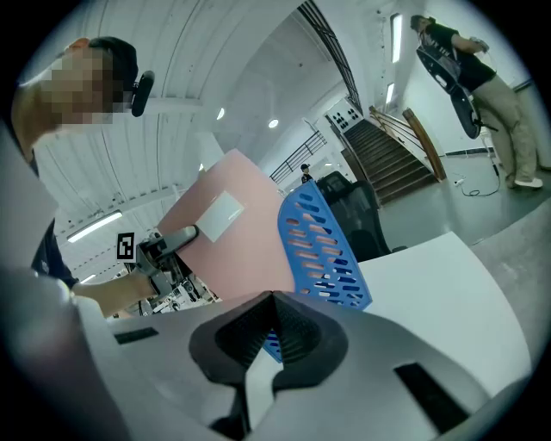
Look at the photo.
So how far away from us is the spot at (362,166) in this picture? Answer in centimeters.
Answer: 303.8 cm.
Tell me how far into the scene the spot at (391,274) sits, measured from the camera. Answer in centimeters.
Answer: 27.1 cm.
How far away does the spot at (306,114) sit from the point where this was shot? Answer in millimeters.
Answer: 5463 mm.
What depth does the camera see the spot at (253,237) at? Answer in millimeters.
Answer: 234 mm.
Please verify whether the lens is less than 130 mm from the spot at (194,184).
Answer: No.
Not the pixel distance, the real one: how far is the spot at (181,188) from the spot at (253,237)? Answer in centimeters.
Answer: 310.3 cm.
